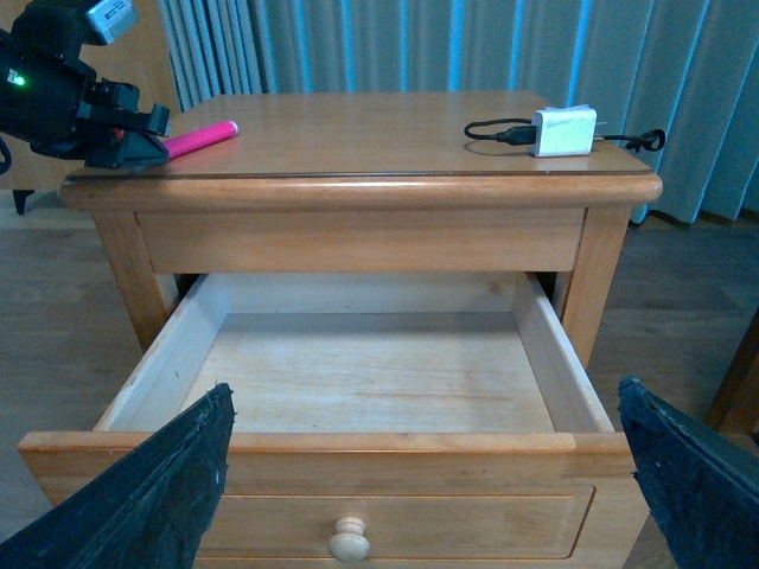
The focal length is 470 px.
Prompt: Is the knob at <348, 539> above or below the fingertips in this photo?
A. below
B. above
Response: A

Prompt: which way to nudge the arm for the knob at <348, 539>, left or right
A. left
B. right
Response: A

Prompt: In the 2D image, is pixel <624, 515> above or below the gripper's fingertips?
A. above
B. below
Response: B

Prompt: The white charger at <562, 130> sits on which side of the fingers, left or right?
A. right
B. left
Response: A

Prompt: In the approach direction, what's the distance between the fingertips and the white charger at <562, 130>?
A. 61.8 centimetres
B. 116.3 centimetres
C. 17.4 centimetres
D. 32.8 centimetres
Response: D

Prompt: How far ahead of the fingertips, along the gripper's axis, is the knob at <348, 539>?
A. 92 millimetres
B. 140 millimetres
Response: A

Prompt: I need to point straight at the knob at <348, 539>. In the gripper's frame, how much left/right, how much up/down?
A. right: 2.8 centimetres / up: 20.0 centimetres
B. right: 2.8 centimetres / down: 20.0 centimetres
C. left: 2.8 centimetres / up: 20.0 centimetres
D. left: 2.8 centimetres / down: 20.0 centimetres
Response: D

